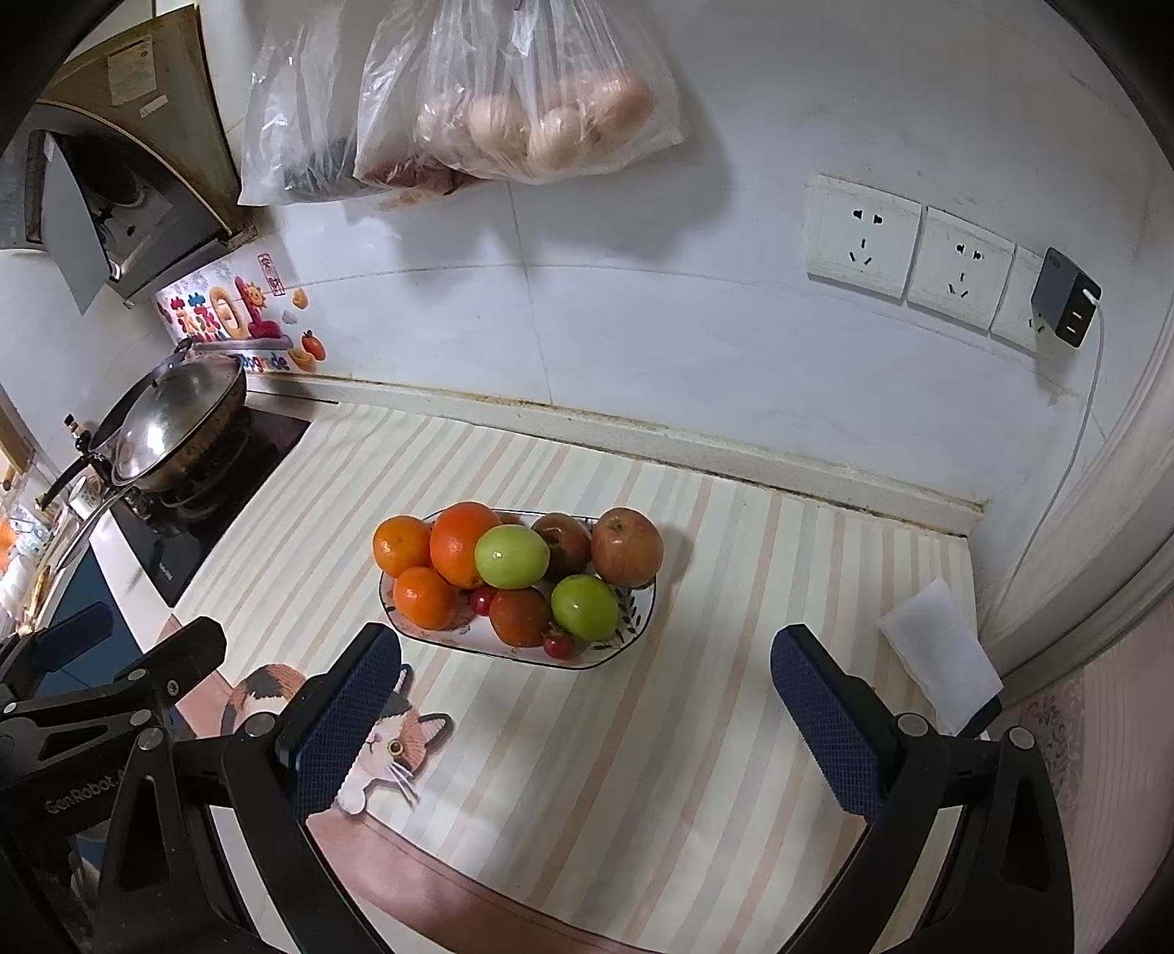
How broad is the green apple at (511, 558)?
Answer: Something like 6.1 centimetres.
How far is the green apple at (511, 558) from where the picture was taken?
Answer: Its depth is about 35.9 centimetres.
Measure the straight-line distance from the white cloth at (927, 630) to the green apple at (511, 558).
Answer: It's about 40.4 centimetres.
